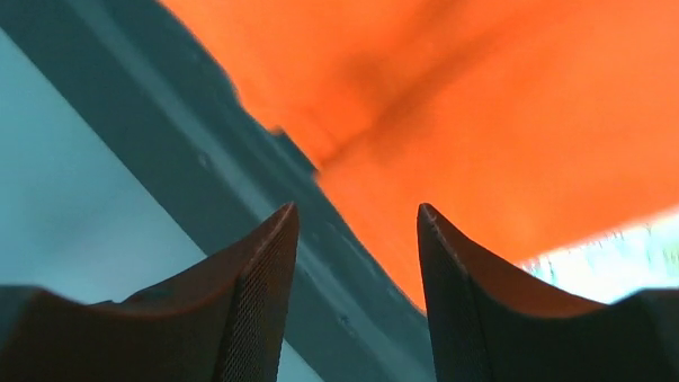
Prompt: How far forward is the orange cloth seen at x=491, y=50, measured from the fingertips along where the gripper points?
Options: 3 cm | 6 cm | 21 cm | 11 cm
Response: 6 cm

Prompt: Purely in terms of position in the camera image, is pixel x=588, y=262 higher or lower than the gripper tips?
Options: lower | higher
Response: lower

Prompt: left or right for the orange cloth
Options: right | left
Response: right

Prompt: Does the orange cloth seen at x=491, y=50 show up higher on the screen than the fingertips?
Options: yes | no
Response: yes

